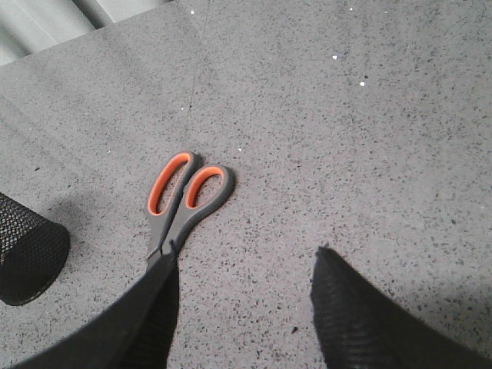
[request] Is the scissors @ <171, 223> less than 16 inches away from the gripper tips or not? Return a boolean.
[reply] True
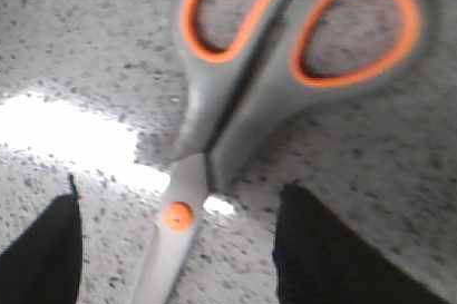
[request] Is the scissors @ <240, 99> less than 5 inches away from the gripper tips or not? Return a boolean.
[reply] True
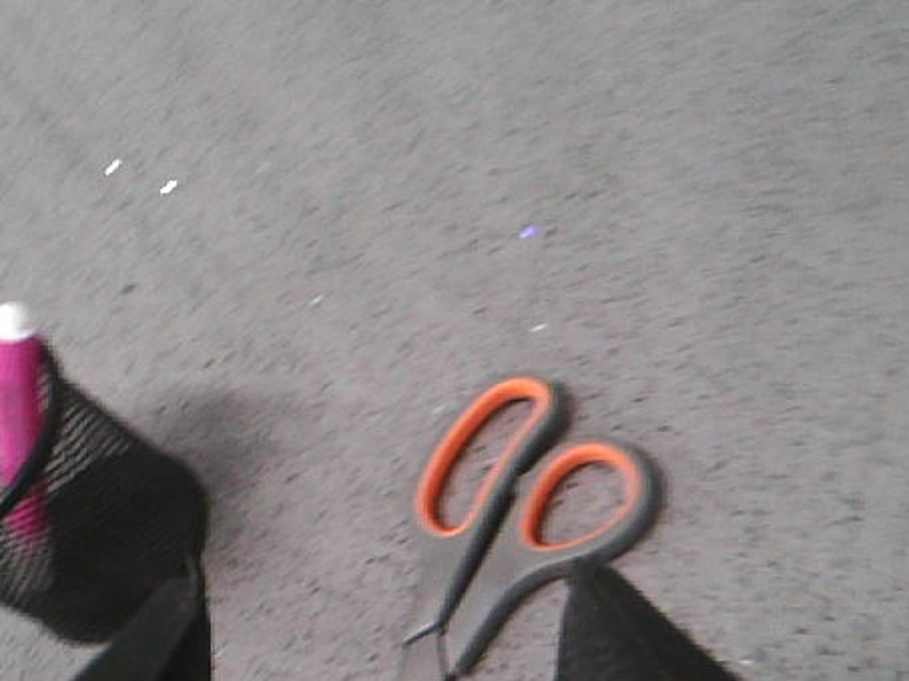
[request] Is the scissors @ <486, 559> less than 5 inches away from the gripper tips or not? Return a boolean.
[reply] False
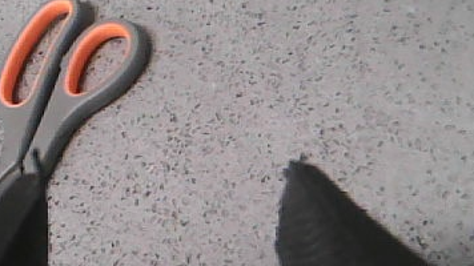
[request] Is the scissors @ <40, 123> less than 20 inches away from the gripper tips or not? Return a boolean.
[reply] True
